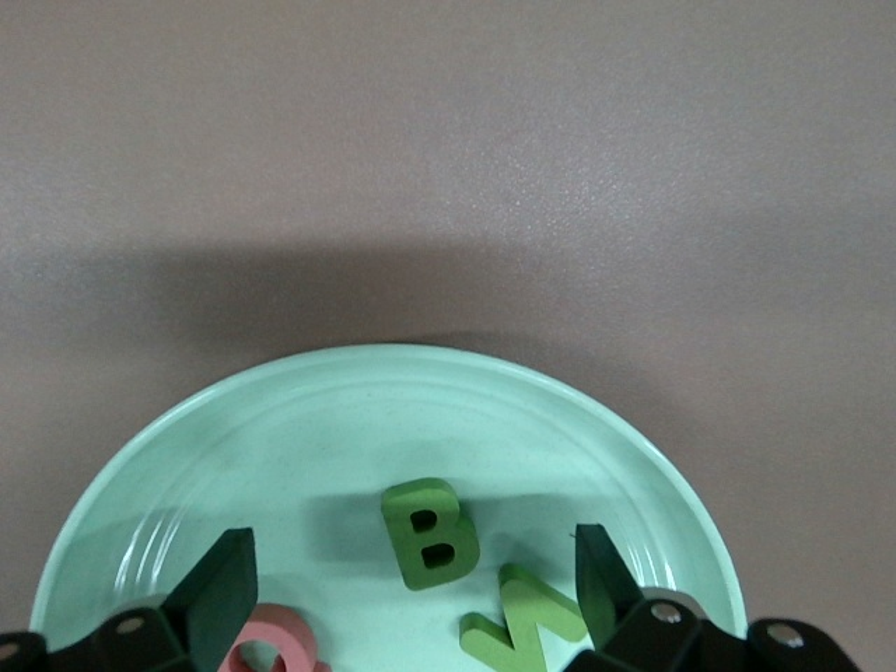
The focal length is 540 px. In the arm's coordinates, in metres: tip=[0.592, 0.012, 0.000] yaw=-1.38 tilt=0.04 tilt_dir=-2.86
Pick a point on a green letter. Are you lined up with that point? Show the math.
Green letter: pixel (434, 539)
Where the gripper would land: (415, 535)
Error right in the picture ≈ 0.006 m
Error up in the picture ≈ 0.003 m
Picture right, in the arm's axes = (cos(yaw), sin(yaw)) = (cos(-1.38), sin(-1.38)) = (0.190, -0.982)
Picture up, in the arm's axes = (-sin(yaw), cos(yaw)) = (0.982, 0.190)
Move = error right * picture right + error up * picture up = 0.006 * (0.190, -0.982) + 0.003 * (0.982, 0.190) = (0.004, -0.005) m
Goal = tip + move = (0.592, 0.012) + (0.004, -0.005) = (0.596, 0.007) m
Length of the move = sqrt(0.004^2 + (-0.005)^2) = 0.006 m
Lined up (within 0.02 m)? 0.006 < 0.02, so yes
